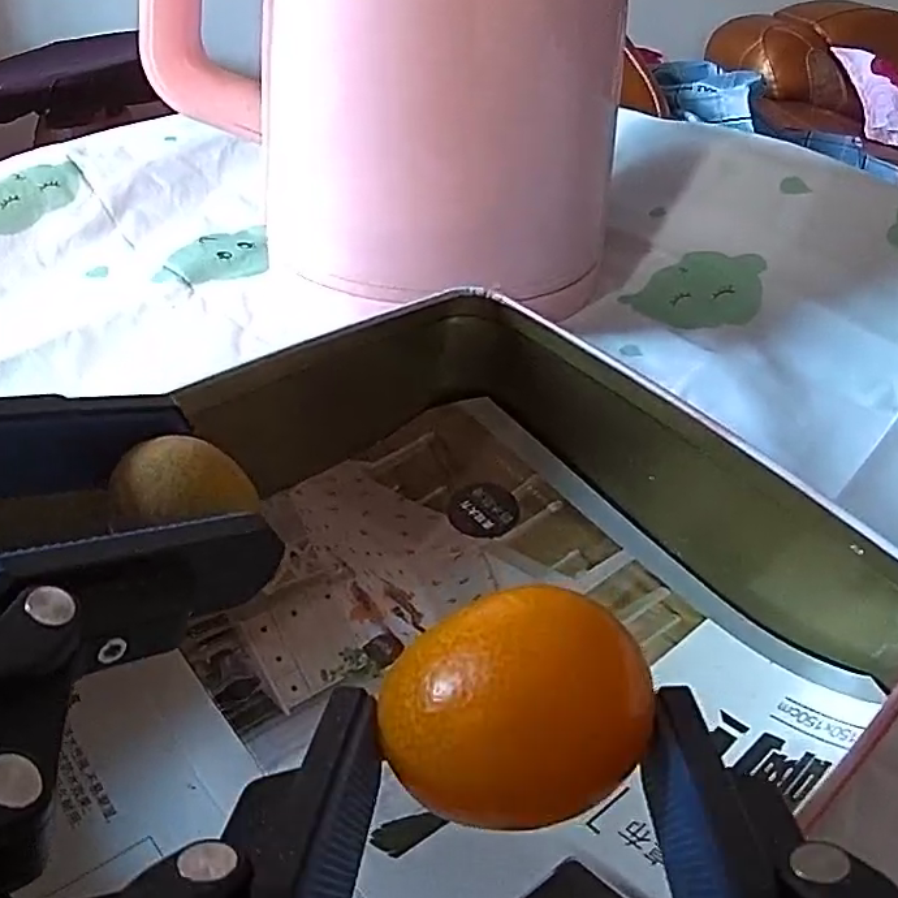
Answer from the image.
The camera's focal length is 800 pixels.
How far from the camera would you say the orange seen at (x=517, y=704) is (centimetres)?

10.0

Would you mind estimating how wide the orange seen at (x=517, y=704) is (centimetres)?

3.8

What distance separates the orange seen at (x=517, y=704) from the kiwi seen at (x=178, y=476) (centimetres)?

7.1

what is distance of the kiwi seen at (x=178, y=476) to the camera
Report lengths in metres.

0.129

